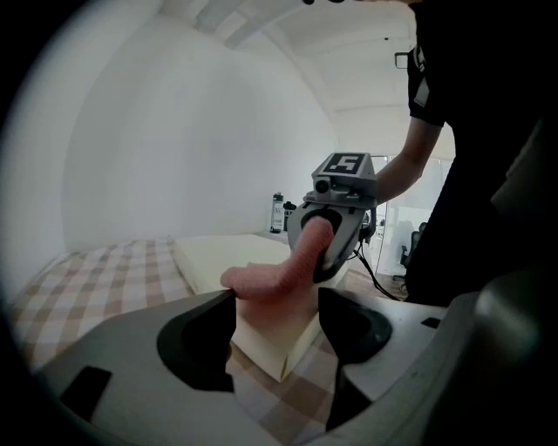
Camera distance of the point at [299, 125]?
0.972 meters.
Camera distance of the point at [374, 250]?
2.601 meters.
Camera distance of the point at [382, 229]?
2.525 meters.
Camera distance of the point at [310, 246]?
0.080 meters.
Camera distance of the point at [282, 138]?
0.849 meters.
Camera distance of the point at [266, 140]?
0.737 meters.
